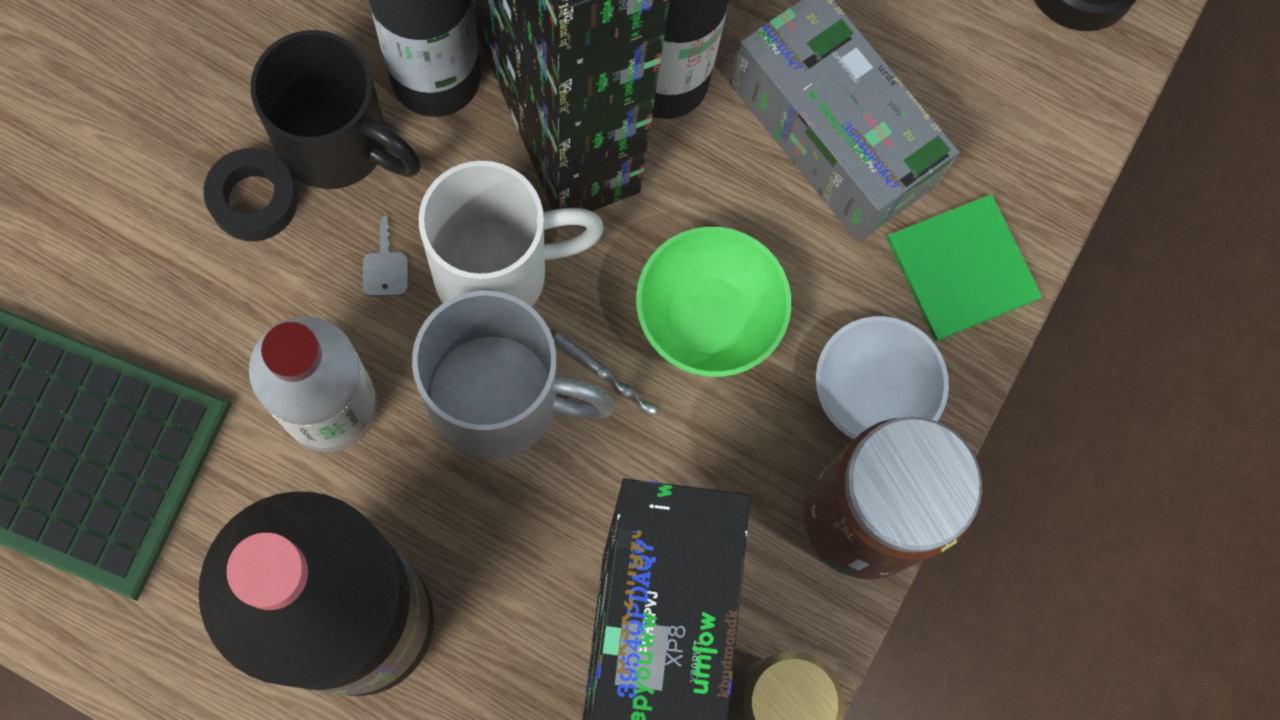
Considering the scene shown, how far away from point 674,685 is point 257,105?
465 mm

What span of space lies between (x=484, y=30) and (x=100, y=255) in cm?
28.1

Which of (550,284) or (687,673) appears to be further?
(550,284)

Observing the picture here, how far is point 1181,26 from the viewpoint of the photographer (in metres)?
1.042

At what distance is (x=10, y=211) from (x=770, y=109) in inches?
19.19

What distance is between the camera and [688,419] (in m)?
0.960

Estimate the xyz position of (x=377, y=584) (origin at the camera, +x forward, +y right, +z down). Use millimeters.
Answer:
(686, -118, 101)

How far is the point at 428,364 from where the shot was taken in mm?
916

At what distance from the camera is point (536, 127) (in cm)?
91.0

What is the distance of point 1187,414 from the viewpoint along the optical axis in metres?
1.668

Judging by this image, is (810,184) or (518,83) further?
(810,184)

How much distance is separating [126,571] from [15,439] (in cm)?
10.6

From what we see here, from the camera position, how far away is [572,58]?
0.747 meters

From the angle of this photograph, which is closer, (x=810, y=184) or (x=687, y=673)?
(x=687, y=673)

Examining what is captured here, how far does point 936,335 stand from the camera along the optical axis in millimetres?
975

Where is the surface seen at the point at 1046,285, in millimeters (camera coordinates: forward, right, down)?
(994, 264, -48)

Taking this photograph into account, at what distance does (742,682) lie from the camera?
2.685ft
